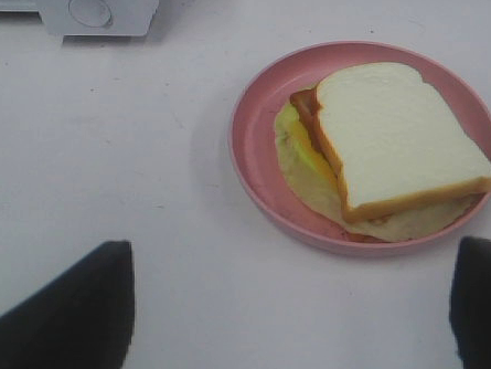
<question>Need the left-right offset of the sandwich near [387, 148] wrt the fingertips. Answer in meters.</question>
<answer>right 0.073 meters</answer>
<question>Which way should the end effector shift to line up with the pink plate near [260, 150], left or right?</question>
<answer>left</answer>
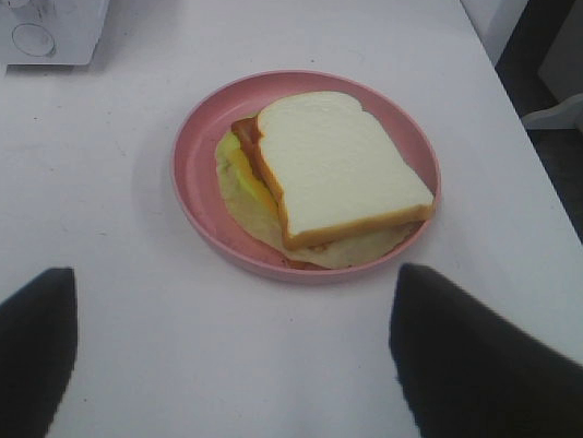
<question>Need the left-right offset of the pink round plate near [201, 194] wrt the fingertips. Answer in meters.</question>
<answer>left 0.020 meters</answer>
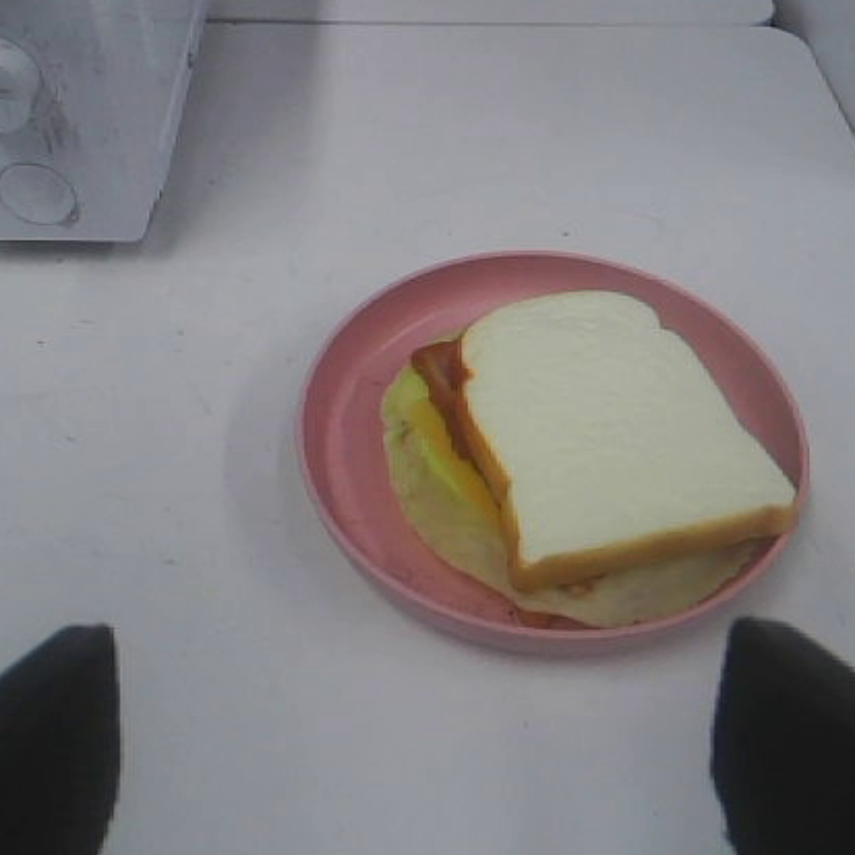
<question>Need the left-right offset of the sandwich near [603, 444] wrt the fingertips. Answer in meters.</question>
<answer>right 0.077 meters</answer>
